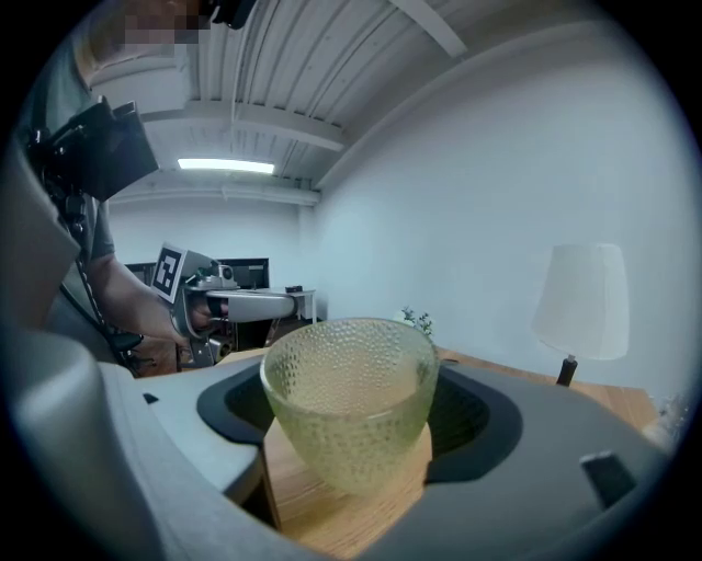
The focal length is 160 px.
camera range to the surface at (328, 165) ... 1.78 metres.
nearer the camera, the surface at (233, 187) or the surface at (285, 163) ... The surface at (233, 187).
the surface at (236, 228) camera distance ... 2.20 metres.
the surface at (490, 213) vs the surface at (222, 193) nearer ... The surface at (490, 213).
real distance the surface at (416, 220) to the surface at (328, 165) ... 1.43 metres.
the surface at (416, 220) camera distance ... 1.00 metres.
